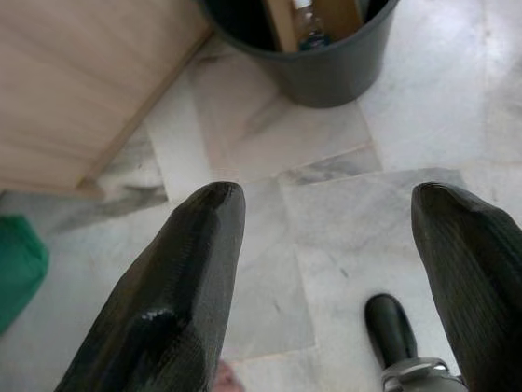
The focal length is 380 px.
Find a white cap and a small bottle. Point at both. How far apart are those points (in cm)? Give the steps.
White cap: at (303, 0), depth ≈ 64.8 cm
Small bottle: at (311, 35), depth ≈ 68.4 cm
Difference across the image ≈ 5.0 cm
Depth difference = 68.4 - 64.8 = 3.6 cm
Total distance = √(difference across the image² + depth difference²) = √(5.0² + 3.6²) = 6.2 cm
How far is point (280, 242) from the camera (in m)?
0.704
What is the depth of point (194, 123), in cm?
80.5
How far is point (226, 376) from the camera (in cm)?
65.7
